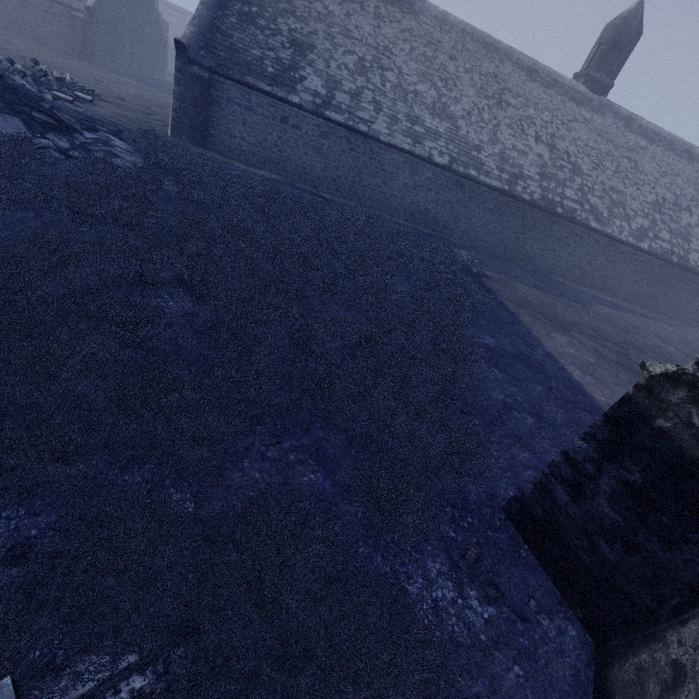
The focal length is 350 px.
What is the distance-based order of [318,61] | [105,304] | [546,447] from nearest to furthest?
[105,304] → [546,447] → [318,61]

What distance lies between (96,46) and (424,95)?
25.5 meters

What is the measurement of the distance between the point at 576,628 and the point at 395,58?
20815 mm

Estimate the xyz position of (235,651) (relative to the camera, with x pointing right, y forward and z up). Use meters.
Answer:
(-0.68, 2.07, -1.79)

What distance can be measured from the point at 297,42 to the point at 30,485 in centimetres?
1880

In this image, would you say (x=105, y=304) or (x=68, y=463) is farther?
(x=105, y=304)

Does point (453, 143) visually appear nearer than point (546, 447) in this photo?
No

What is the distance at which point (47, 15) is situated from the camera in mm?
24062

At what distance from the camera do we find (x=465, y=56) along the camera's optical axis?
17.9 meters

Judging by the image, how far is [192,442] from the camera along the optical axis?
3.21 m

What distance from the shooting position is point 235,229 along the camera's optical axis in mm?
7359

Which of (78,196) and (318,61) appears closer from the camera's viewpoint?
(78,196)

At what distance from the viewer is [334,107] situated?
14.9 m

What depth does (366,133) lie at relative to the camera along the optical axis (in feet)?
49.5

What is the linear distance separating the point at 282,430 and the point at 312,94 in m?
15.9

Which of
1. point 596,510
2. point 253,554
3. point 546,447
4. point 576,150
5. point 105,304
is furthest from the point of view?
point 576,150

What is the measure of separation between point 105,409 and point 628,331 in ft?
58.6

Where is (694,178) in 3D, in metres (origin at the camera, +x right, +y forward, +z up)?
(21.31, 21.61, 10.57)

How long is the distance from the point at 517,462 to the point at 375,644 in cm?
344

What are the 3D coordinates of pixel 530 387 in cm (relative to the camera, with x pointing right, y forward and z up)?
(363, 702, -76)

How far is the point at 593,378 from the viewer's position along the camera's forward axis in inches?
340

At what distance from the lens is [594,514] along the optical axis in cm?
324

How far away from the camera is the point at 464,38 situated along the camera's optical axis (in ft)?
59.6
